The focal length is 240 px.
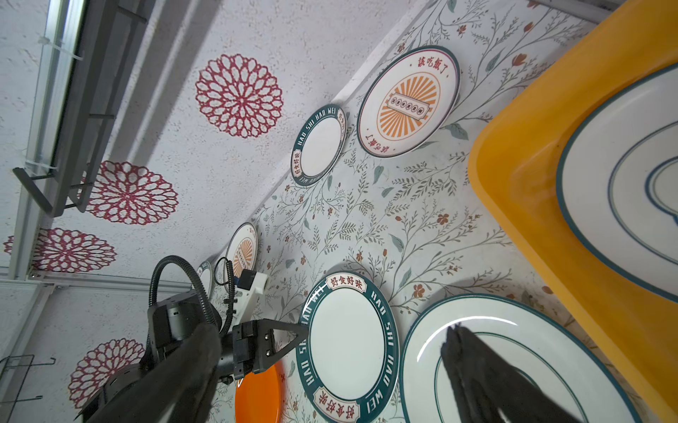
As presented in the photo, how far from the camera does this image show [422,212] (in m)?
0.326

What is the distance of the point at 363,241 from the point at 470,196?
16.6 cm

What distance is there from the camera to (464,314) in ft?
0.818

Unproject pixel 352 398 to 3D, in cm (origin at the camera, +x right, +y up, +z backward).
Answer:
(2.1, -24.6, -32.2)

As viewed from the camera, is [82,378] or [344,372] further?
[82,378]

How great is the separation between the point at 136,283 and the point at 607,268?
1119 millimetres

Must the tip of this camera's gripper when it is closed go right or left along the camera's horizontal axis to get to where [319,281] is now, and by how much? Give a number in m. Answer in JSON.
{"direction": "left", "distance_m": 0.029}

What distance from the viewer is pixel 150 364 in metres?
0.337

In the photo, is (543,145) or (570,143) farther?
(543,145)

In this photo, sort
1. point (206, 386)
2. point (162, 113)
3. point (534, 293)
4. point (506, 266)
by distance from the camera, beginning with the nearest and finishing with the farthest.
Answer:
1. point (206, 386)
2. point (534, 293)
3. point (506, 266)
4. point (162, 113)

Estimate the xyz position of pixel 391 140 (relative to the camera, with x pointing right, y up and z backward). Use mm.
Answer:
(90, 101, -390)

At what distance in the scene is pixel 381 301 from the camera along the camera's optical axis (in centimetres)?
32.5

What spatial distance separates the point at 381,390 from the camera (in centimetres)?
29.5

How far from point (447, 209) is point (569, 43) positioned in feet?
0.690

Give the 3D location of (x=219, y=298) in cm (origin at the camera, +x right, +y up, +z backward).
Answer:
(-34.7, -25.8, -70.1)

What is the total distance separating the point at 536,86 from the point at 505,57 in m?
0.137

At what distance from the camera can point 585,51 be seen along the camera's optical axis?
0.620ft

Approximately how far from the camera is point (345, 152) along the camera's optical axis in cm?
47.4

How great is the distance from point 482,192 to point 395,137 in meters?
0.206

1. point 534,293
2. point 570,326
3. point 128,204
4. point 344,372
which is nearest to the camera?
point 570,326

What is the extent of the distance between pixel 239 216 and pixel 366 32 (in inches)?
22.71

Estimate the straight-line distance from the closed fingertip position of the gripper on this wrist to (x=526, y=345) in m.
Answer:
0.223

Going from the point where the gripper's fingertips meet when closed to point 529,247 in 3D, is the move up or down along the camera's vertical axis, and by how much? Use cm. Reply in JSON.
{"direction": "up", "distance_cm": 2.2}

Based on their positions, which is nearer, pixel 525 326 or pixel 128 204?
pixel 525 326

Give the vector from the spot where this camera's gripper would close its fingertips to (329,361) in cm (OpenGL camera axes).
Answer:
(-1.0, -17.4, -27.0)

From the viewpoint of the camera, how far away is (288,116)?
556 mm

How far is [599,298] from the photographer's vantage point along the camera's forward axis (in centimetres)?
18.7
